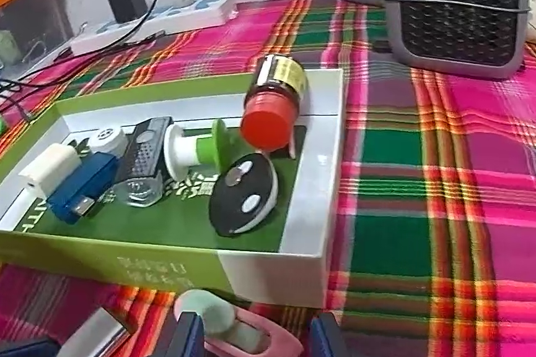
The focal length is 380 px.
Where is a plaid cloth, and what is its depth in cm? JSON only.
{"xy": [519, 255], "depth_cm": 14.6}
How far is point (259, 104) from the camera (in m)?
0.183
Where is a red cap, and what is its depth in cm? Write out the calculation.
Pixel: (271, 115)
Edges: (243, 114), (293, 128)
Apparent size = √((293 - 243)² + (128 - 114)²) = 52 px
True size ≈ 2.5 cm
Depth = focal length × true size / apparent size = 380 × 2.5 / 52 = 18.3 cm
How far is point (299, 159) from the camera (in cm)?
21.6
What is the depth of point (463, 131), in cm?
21.0
